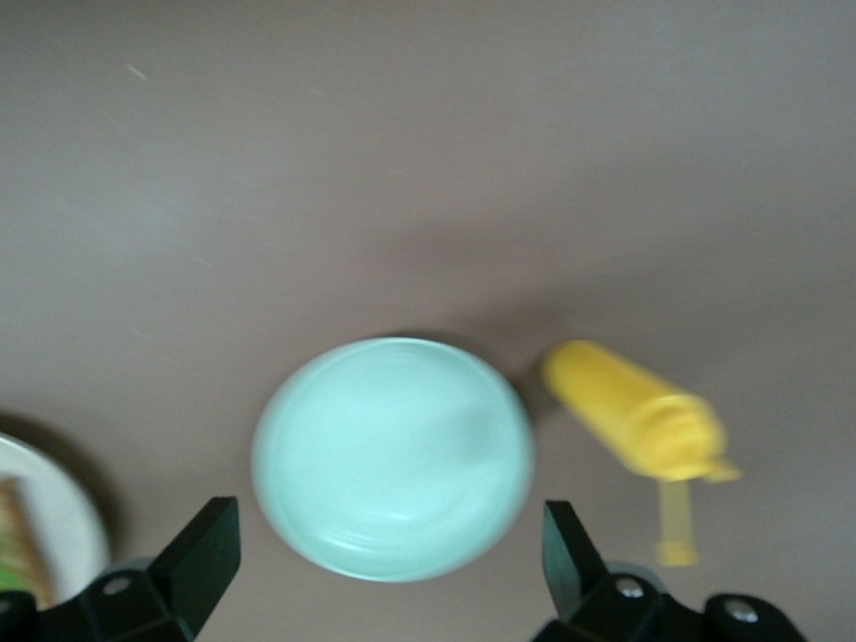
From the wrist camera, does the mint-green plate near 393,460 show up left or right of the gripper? It's left for the mint-green plate near 393,460.
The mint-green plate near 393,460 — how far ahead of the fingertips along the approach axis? 23.7 centimetres from the fingertips.
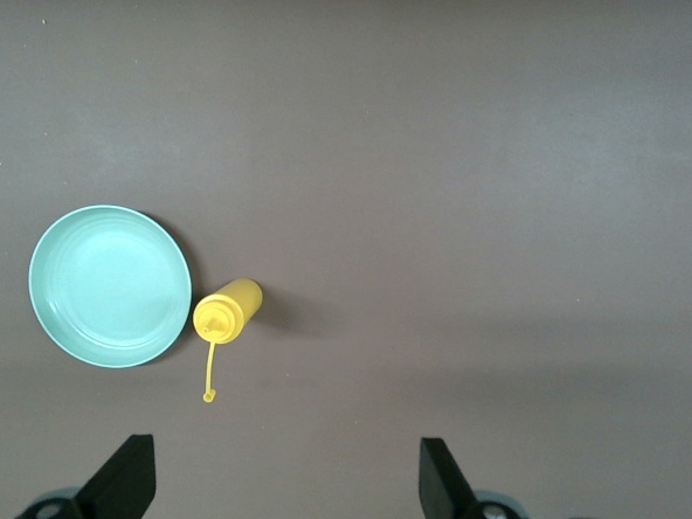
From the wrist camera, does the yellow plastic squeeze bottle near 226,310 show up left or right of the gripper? It's left for the yellow plastic squeeze bottle near 226,310.
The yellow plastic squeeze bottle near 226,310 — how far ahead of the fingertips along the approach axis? 25.1 centimetres from the fingertips.
